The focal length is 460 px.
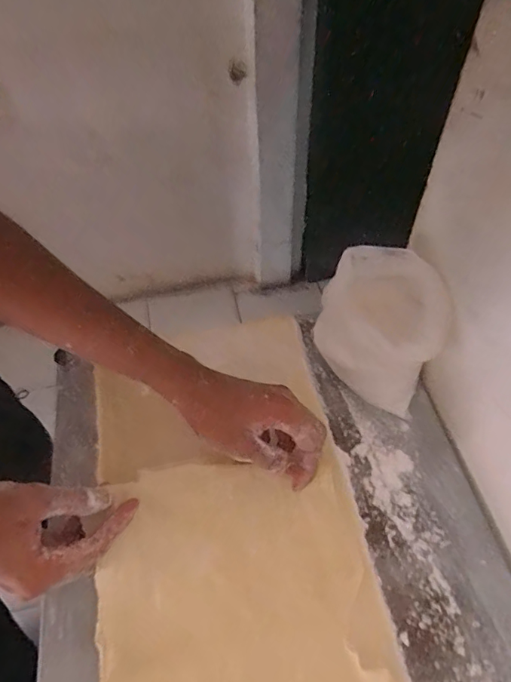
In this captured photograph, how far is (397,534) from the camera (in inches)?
16.01

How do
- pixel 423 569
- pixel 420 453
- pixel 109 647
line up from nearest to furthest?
pixel 109 647
pixel 423 569
pixel 420 453

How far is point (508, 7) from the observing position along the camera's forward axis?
0.259 m

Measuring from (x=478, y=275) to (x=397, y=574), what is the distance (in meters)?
0.272

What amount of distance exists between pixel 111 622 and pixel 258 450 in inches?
6.89

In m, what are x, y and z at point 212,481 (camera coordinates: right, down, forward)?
(-0.038, 0.124, 0.403)

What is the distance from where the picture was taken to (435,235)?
1.415ft

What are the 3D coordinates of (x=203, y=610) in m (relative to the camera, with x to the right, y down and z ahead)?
(-0.042, 0.215, 0.365)

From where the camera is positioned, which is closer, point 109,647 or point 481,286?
point 109,647

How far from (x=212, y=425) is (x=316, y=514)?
127mm

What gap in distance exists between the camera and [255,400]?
0.378 metres

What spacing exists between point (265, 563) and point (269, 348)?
0.231 m

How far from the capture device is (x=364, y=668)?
1.131 ft

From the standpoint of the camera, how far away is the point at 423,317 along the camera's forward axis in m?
0.407

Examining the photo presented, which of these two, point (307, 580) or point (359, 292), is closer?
point (307, 580)

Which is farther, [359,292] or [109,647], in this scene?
[359,292]

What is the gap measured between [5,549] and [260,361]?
303 mm

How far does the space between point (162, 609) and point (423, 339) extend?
311mm

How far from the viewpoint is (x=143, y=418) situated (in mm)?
476

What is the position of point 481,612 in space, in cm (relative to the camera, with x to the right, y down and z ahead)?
(18.2, 21.8, 36.9)

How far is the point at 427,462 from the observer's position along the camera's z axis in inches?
17.27

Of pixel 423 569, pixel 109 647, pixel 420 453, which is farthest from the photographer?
pixel 420 453

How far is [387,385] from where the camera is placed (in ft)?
1.414
